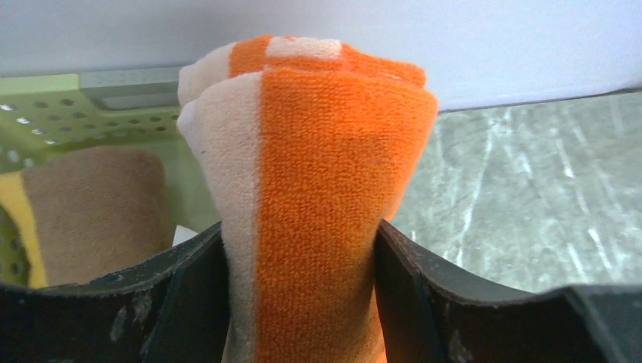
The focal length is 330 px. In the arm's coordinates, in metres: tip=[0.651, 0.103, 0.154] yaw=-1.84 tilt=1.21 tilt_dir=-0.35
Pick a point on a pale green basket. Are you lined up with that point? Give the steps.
Pale green basket: pixel (57, 121)
Where the gripper would land if lowered vertically: (306, 221)
Gap right in the image ≈ -0.152 m
Gap up in the image ≈ 0.071 m
Image right, in the arm's axes = (cos(yaw), sin(yaw)) = (cos(-1.84), sin(-1.84)) = (-0.266, -0.964)
Image up, in the arm's axes = (-sin(yaw), cos(yaw)) = (0.964, -0.266)
Move = gap right × image right + gap up × image up = -0.152 × (-0.266, -0.964) + 0.071 × (0.964, -0.266) = (0.109, 0.128) m
Goal = tip + move = (0.651, 0.103) + (0.109, 0.128) = (0.760, 0.231) m
Distance to move = √(0.109² + 0.128²) = 0.168 m
Lined up (within 0.02 m)? 0.168 ≥ 0.02, so no
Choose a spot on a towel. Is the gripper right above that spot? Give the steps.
Towel: pixel (81, 202)
Where the gripper would land if lowered vertically: (306, 221)
Gap right in the image ≈ -0.117 m
Gap up in the image ≈ 0.014 m
Image right, in the arm's axes = (cos(yaw), sin(yaw)) = (cos(-1.84), sin(-1.84)) = (-0.266, -0.964)
Image up, in the arm's axes = (-sin(yaw), cos(yaw)) = (0.964, -0.266)
Move = gap right × image right + gap up × image up = -0.117 × (-0.266, -0.964) + 0.014 × (0.964, -0.266) = (0.045, 0.109) m
Goal = tip + move = (0.651, 0.103) + (0.045, 0.109) = (0.696, 0.212) m
Distance to move = √(0.045² + 0.109²) = 0.118 m
Lined up (within 0.02 m)? 0.118 ≥ 0.02, so no
